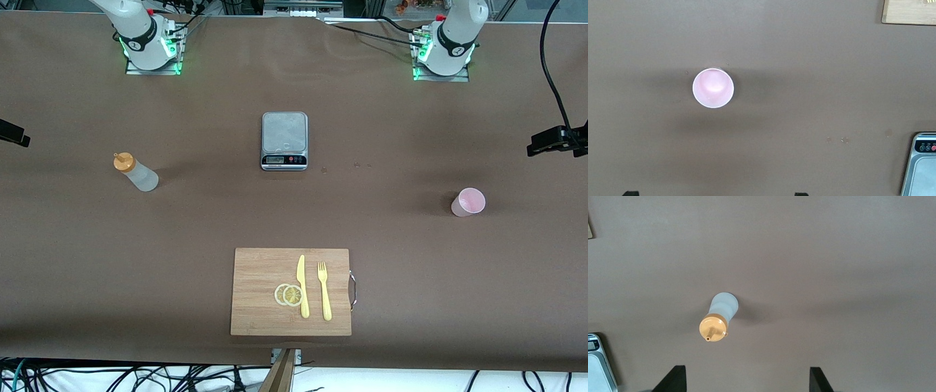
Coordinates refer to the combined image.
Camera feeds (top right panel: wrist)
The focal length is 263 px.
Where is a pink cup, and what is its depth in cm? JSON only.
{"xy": [713, 88], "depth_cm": 56.6}
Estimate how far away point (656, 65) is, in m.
0.554
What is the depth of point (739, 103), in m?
0.586
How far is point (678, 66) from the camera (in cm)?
55.6
